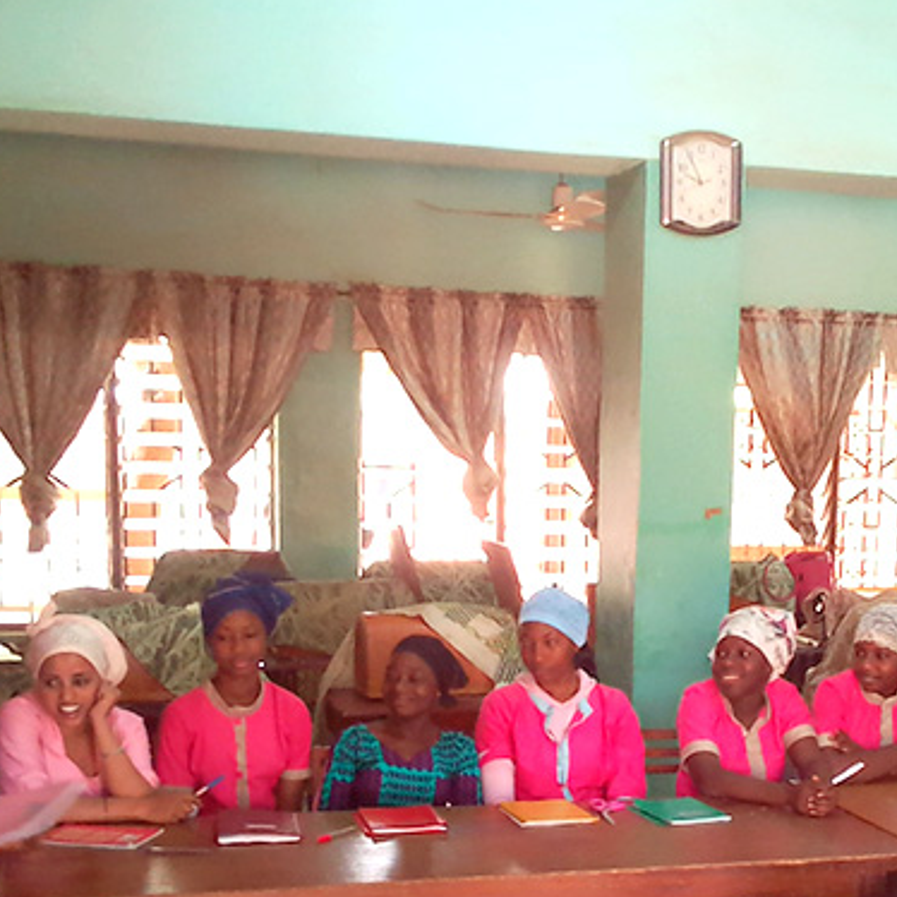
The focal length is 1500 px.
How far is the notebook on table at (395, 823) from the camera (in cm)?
339.8
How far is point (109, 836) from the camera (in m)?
3.209
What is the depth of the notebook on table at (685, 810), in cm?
356.6
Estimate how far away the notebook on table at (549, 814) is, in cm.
355.3
